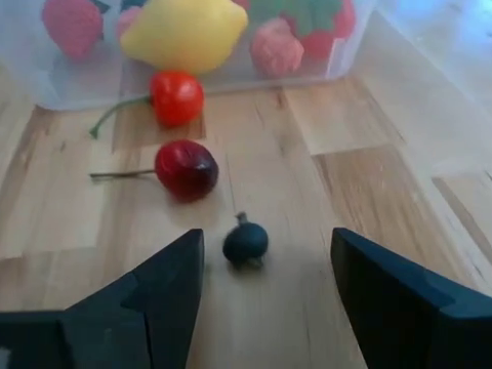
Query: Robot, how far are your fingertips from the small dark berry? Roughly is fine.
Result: 1 centimeter.
